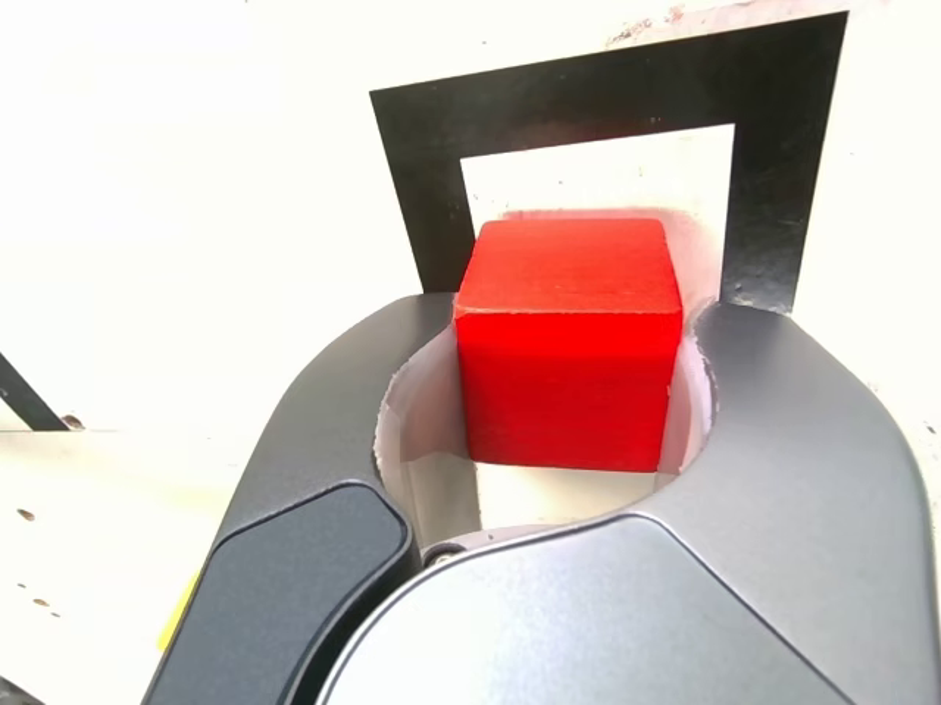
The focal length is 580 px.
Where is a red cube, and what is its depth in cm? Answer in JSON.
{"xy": [569, 309], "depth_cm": 10.0}
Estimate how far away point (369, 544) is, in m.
0.07
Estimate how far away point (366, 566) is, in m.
0.06
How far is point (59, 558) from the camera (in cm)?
32.2
